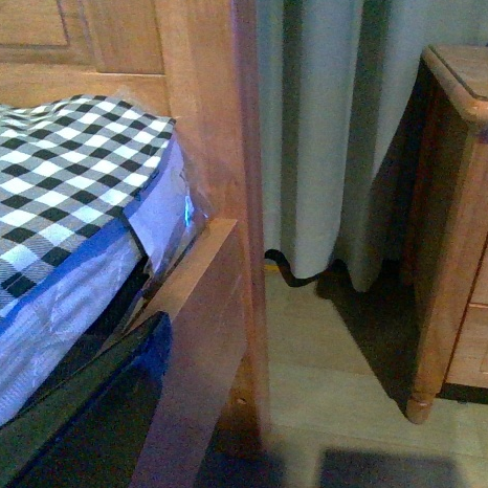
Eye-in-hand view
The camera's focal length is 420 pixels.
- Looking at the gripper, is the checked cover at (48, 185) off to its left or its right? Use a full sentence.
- With the gripper as reference, the checked cover at (48, 185) sits to the left.
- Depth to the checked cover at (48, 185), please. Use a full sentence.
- In camera coordinates, the checked cover at (48, 185) has a depth of 9.0 in.
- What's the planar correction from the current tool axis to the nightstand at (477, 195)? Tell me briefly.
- Move the gripper 6.7 in right and 3.9 in down.
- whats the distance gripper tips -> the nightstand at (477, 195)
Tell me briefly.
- Distance from the fingertips to the nightstand at (477, 195): 14.4 in.
